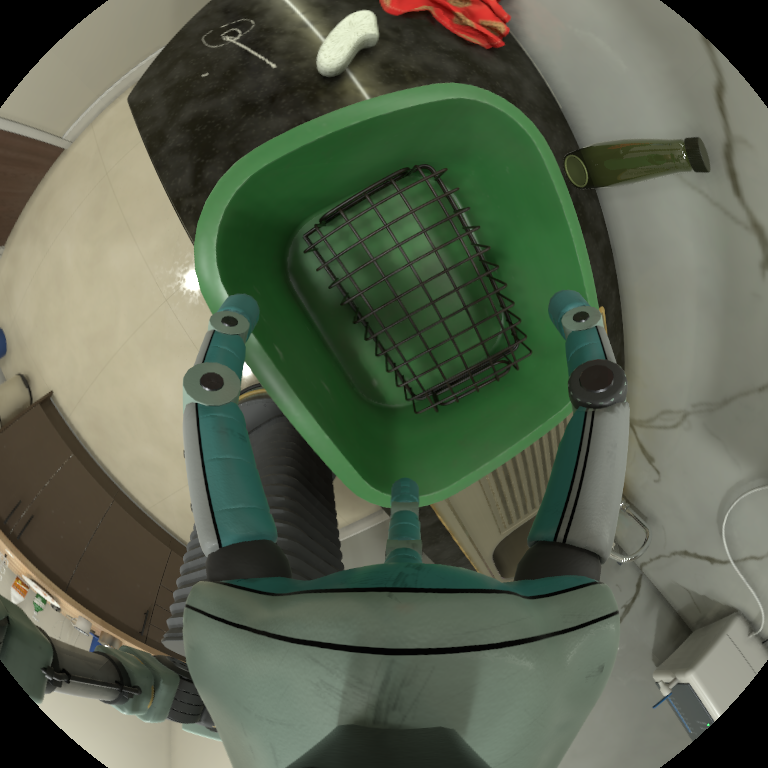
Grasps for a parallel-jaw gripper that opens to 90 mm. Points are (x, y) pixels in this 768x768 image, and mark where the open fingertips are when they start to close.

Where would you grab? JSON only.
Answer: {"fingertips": [[316, 37], [373, 57]]}

